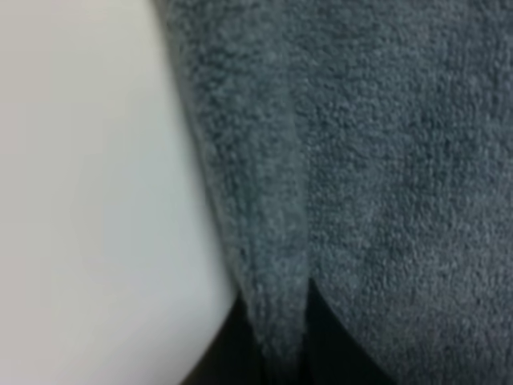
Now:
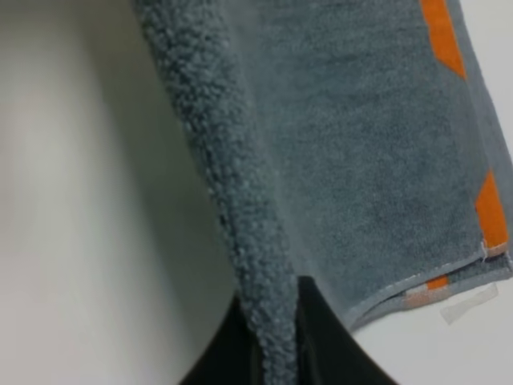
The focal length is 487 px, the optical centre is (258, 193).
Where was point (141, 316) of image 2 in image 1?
[136, 343]
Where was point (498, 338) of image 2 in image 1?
out of view
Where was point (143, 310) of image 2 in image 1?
[141, 333]
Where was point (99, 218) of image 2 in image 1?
[84, 109]
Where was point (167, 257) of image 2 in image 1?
[218, 238]
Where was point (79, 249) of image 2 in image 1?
[29, 170]
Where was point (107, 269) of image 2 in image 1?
[83, 227]
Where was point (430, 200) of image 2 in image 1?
out of view
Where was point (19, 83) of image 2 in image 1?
out of view
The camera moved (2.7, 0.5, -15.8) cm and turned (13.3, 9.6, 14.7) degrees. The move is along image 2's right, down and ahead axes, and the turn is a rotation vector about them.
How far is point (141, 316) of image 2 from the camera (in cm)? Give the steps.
Match in image 1: (136, 343)
Lens distortion: small
Without the rotation = (136, 343) rotated by (-13.3, -9.6, -14.7) degrees = (91, 535)
Parallax in y = 535 - 316 = 219 px
Pixels from centre = 535 - 193 = 342 px
Depth = (focal length * move down - pixels from centre * move ahead) / parallax = (487 * 0.5 - 342 * (-15.8)) / 219 = (243.5 - (-5403.6)) / 219 = 5647.1 / 219 = 25.8 cm
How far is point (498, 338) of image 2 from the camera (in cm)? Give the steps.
Match in image 1: out of view, so can't triangulate
Depth by eye ~ 29.9 cm
